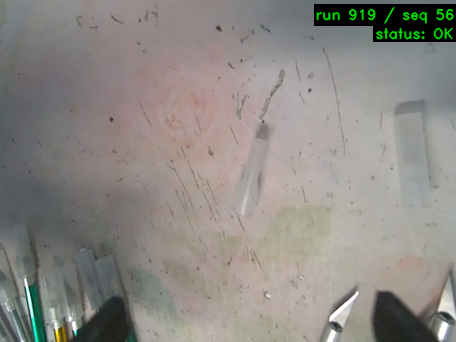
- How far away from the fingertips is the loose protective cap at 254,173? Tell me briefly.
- Looks like 91 millimeters.
